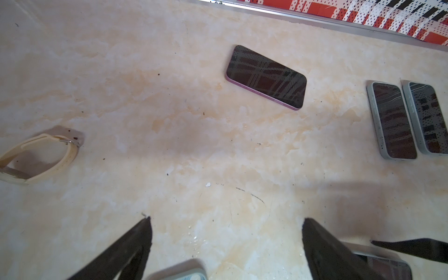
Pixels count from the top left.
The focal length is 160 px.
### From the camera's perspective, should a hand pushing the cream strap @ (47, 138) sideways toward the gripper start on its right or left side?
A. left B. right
A

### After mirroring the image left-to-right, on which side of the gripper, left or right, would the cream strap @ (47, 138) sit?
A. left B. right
B

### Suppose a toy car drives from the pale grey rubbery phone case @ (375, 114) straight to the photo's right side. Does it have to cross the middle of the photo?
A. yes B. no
B

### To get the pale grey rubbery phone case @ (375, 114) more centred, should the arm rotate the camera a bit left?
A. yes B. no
B

